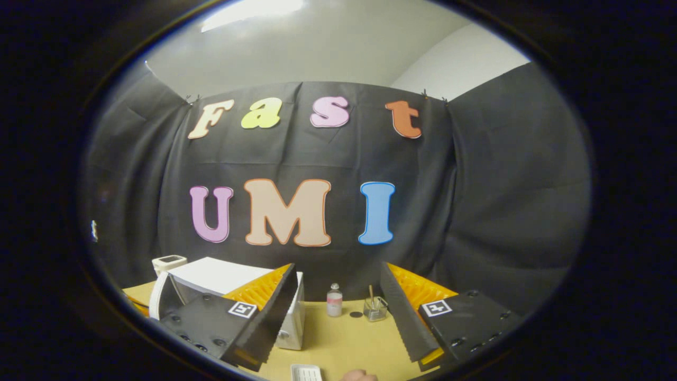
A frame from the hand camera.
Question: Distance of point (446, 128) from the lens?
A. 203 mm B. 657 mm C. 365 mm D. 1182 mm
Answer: B. 657 mm

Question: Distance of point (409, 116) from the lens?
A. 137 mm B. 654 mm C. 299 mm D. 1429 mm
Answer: B. 654 mm

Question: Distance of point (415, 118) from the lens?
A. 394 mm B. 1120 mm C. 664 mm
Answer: C. 664 mm

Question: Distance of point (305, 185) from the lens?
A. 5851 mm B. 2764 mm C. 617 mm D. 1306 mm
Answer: C. 617 mm

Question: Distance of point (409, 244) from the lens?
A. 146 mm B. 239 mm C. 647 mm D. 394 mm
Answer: C. 647 mm

